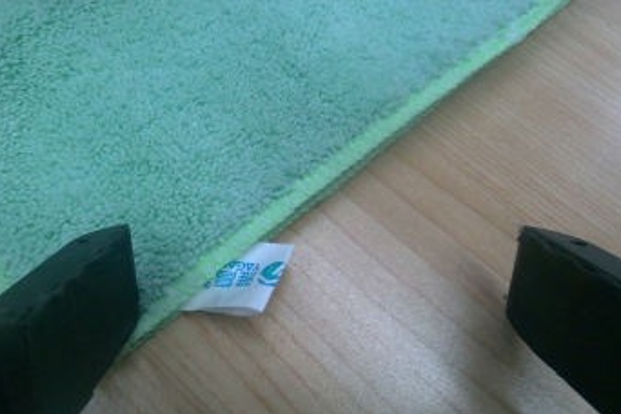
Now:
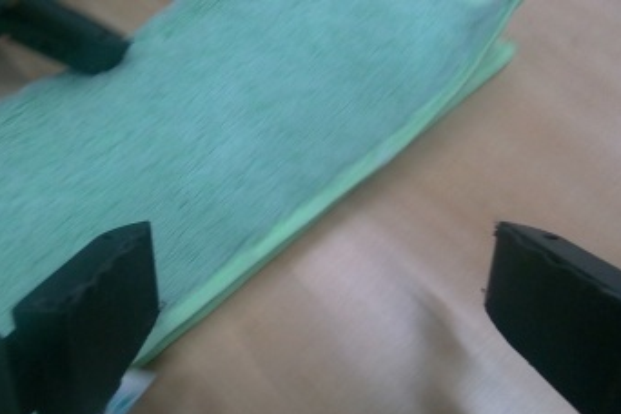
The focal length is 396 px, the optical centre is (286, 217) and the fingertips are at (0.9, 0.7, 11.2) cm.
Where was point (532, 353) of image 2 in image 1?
[562, 365]
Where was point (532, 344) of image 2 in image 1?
[562, 355]
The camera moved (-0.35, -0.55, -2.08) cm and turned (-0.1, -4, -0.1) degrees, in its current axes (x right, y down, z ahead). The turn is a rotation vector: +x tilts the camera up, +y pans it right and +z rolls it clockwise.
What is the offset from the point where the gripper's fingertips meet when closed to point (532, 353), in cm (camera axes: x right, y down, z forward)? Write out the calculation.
Same point in image 1: (562, 365)
Lens distortion: small
Without the rotation = (562, 365) rotated by (0.1, 4, 0.1) degrees = (605, 373)
Disparity in x = 605 − 532 = 73 px
Pixels from centre = 605 − 286 = 319 px
Depth = (focal length × move right − pixels from centre × move ahead) ÷ disparity = (396 × (-0.35) − 319 × (-2.08)) ÷ 73 = (-138.6 − (-663.52)) ÷ 73 = 524.92 ÷ 73 = 7.2 cm
Right of the camera = (x − centre x) × depth ÷ focal length = (532 − 286) × 7.2 ÷ 396 = 4.5 cm
Down from the camera = (y − centre y) × depth ÷ focal length = (353 − 217) × 7.2 ÷ 396 = 2.5 cm
From the fingertips = (right, down, depth) − fingertips = (4.5, 2.5, 7.2) − (0.9, 0.7, 11.2) = (3.6, 1.8, -4.0) cm
Would the fingertips close on that exact spot? maybe
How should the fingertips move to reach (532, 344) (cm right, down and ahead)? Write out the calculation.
Same point in image 1: (562, 355)
Lens distortion: small
Without the rotation = (562, 355) rotated by (0.1, 4, 0.1) degrees = (605, 362)
Disparity in x = 605 − 532 = 73 px
Pixels from centre = 605 − 286 = 319 px
Depth = (focal length × move right − pixels from centre × move ahead) ÷ disparity = (396 × (-0.35) − 319 × (-2.08)) ÷ 73 = (-138.6 − (-663.52)) ÷ 73 = 524.92 ÷ 73 = 7.2 cm
Right of the camera = (x − centre x) × depth ÷ focal length = (532 − 286) × 7.2 ÷ 396 = 4.5 cm
Down from the camera = (y − centre y) × depth ÷ focal length = (344 − 217) × 7.2 ÷ 396 = 2.3 cm
From the fingertips = (right, down, depth) − fingertips = (4.5, 2.3, 7.2) − (0.9, 0.7, 11.2) = (3.6, 1.6, -4.0) cm
Would the fingertips close on that exact spot? maybe
